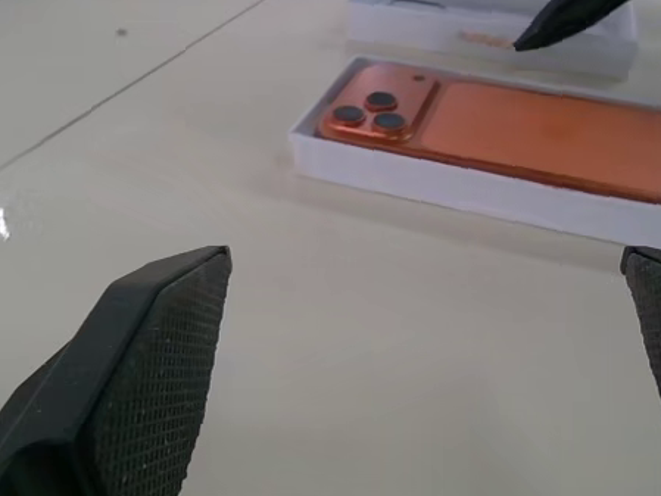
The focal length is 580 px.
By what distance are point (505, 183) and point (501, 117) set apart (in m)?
0.049

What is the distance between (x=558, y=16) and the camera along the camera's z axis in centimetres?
30.7

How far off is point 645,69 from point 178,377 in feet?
1.192

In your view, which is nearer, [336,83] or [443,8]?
[336,83]

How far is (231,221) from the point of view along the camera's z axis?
0.789ft

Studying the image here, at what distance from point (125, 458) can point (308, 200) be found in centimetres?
19.0

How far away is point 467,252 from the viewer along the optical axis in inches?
8.81

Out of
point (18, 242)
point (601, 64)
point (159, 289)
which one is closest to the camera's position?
point (159, 289)

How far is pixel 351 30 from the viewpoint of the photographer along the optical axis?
381 mm

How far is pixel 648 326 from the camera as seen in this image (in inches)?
3.55

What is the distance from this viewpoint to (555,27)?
1.020ft

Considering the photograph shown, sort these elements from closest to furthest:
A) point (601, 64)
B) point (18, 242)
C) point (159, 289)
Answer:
point (159, 289)
point (18, 242)
point (601, 64)

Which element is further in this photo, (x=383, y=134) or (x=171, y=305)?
(x=383, y=134)

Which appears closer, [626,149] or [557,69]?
[626,149]

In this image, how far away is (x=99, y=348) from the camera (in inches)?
2.68

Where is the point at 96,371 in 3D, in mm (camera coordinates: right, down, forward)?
(-25, 13, 65)

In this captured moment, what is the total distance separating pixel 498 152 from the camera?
239mm

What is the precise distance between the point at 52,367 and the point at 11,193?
0.222 m

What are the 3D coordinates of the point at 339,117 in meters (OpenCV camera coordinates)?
(0.004, -0.058, 0.255)

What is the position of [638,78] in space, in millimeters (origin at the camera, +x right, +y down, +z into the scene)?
(187, -103, 332)

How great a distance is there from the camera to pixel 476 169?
232 millimetres

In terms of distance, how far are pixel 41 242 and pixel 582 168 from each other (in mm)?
217

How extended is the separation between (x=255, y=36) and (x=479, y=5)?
0.550ft
